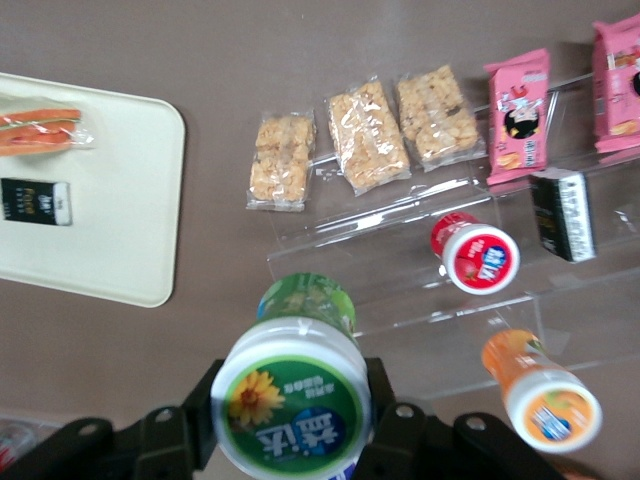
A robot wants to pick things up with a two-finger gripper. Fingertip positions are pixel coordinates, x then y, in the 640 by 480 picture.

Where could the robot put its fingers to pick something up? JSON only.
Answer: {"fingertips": [[552, 261], [562, 162]]}

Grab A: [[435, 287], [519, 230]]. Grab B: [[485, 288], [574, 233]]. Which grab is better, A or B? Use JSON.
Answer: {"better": "A", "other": "finger_hits_object"}

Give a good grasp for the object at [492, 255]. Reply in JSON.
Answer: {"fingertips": [[439, 284], [504, 218]]}

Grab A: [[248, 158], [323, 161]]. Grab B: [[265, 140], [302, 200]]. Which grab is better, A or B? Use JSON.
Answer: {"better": "A", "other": "too_narrow"}

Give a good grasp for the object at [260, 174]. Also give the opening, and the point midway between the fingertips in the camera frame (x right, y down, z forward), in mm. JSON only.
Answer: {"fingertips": [[248, 159], [323, 162]], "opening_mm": 86, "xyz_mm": [-45, -92, 442]}

